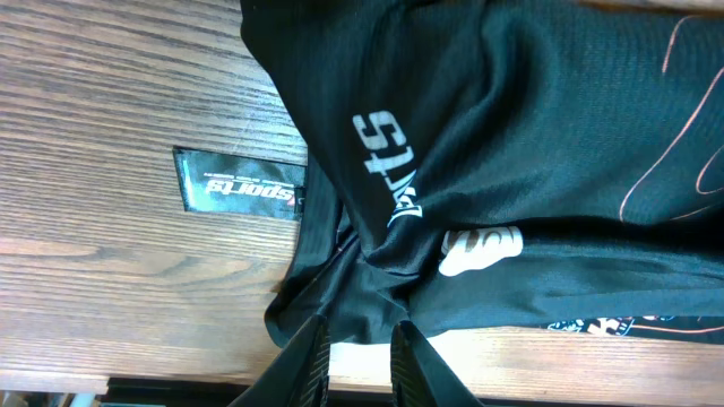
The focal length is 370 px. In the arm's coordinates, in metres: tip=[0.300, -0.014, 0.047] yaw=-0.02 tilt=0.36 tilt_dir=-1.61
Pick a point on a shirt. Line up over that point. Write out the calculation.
Shirt: pixel (509, 136)
Spot straight below the gripper: (361, 238)
Offset right in the image ≈ 0.036 m
Offset up in the image ≈ 0.039 m
Image right, in the arm's axes = (cos(yaw), sin(yaw)) = (cos(-0.02), sin(-0.02)) = (1.000, -0.020)
Image up, in the arm's axes = (-sin(yaw), cos(yaw)) = (0.020, 1.000)
Move = offset right * image right + offset up * image up = 0.036 * (1.000, -0.020) + 0.039 * (0.020, 1.000) = (0.037, 0.038) m
Goal = tip + move = (0.300, -0.014) + (0.037, 0.038) = (0.337, 0.024) m
Distance to move = sqrt(0.037^2 + 0.038^2) = 0.053 m
Lined up already (within 0.02 m)? 0.053 >= 0.02, so no
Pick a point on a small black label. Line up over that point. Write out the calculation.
Small black label: pixel (240, 179)
Spot straight below the gripper: (361, 238)
Offset right in the image ≈ -0.044 m
Offset up in the image ≈ 0.001 m
Image right, in the arm's axes = (cos(yaw), sin(yaw)) = (cos(-0.02), sin(-0.02)) = (1.000, -0.020)
Image up, in the arm's axes = (-sin(yaw), cos(yaw)) = (0.020, 1.000)
Move = offset right * image right + offset up * image up = -0.044 * (1.000, -0.020) + 0.001 * (0.020, 1.000) = (-0.044, 0.002) m
Goal = tip + move = (0.300, -0.014) + (-0.044, 0.002) = (0.256, -0.012) m
Distance to move = sqrt((-0.044)^2 + 0.002^2) = 0.044 m
Lined up already (within 0.02 m)? 0.044 >= 0.02, so no
